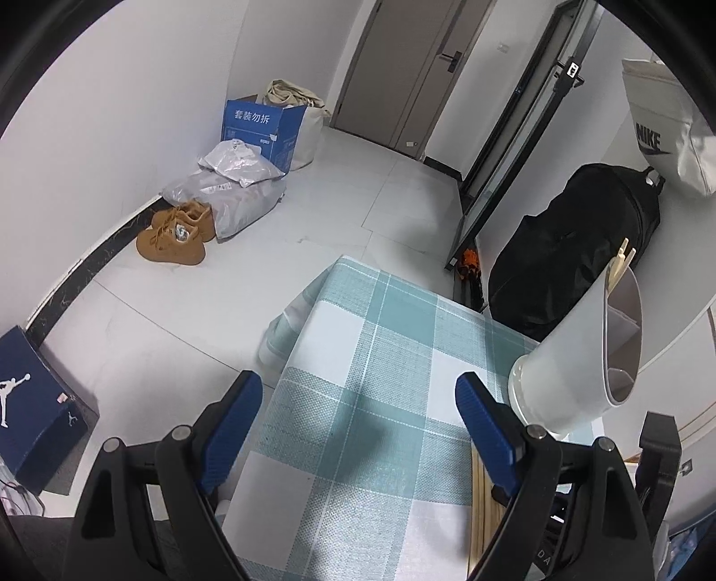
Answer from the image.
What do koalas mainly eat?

Eucalyptus leaves

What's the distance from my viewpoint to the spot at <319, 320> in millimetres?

approx. 236 mm

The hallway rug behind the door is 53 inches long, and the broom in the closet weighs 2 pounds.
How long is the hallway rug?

53 inches

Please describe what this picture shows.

A gripper reaches over a cloth-covered table with a white holder on it, in a room with a pale tiled floor, brown shoes, bags, boxes and a closed door.

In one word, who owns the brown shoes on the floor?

Unknown

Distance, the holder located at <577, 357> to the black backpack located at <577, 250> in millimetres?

approx. 305 mm

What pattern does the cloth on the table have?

It has a checked pattern of teal and white squares.

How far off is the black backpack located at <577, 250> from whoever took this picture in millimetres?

approx. 358 mm

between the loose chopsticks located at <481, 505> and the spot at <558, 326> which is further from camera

the spot at <558, 326>

